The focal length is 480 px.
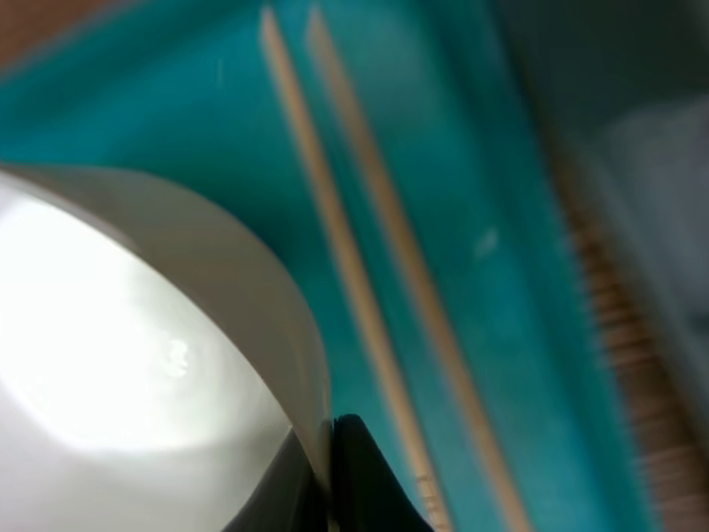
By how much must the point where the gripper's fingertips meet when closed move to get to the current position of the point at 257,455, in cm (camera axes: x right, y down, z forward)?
(-2.1, 1.7, 3.5)

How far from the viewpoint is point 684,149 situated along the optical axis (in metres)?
0.155

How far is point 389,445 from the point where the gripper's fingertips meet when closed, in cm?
10.0

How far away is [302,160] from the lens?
16.6 centimetres

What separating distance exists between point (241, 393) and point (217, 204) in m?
0.072

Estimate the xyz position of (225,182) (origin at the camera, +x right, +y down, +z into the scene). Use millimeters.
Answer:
(-46, -30, 169)

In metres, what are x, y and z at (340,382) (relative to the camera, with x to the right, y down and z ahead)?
(-0.006, 0.044, 0.183)

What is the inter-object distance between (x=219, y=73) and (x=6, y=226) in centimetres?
8.4

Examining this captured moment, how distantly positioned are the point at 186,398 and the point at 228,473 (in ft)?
0.078

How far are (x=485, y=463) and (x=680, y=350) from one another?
79mm

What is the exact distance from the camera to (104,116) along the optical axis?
0.166 meters

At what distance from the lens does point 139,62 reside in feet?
0.517

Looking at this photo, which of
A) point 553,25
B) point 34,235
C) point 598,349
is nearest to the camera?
point 34,235

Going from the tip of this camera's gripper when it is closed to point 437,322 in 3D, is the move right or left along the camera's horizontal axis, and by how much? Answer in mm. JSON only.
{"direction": "right", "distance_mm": 35}

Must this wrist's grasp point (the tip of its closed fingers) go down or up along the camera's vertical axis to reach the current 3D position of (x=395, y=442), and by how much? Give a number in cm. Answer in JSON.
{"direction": "down", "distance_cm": 3.4}

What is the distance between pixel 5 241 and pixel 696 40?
20.2cm

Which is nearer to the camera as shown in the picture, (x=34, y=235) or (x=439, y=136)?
(x=34, y=235)

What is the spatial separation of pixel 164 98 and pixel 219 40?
0.028 meters

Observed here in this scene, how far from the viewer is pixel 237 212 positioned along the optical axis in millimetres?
171

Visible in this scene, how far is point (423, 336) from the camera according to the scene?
0.579 feet

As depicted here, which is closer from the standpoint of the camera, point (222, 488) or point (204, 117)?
point (222, 488)

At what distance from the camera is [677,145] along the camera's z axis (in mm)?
155

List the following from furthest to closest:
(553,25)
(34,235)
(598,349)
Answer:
(598,349) > (553,25) > (34,235)

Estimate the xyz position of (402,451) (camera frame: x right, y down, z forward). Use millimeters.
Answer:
(18, 72, 187)

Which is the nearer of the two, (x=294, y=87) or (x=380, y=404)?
(x=294, y=87)

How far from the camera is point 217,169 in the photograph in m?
0.168

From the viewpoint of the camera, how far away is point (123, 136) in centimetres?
16.8
